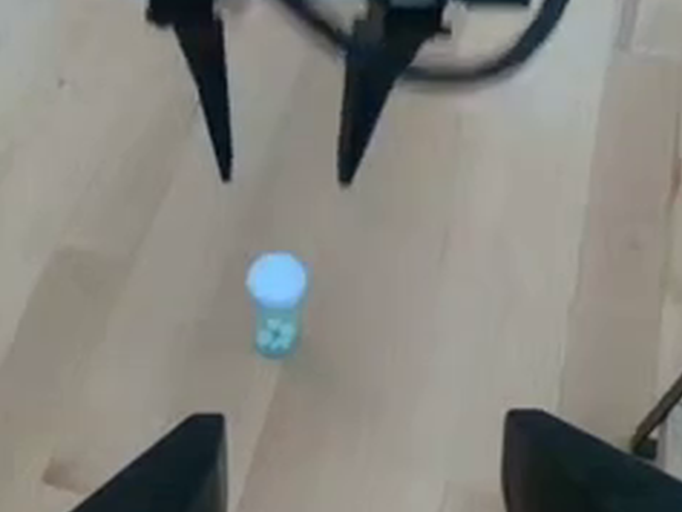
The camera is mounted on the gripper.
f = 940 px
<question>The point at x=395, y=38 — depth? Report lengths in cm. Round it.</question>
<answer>38 cm</answer>
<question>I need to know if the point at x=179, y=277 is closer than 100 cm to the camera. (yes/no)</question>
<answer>yes</answer>
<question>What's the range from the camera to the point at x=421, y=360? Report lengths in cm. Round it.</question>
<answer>49 cm</answer>
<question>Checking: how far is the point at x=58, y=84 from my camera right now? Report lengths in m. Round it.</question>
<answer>0.58 m</answer>
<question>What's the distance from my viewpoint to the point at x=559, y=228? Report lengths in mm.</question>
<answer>545 mm</answer>
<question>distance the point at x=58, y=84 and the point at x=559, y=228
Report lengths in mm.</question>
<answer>316 mm</answer>
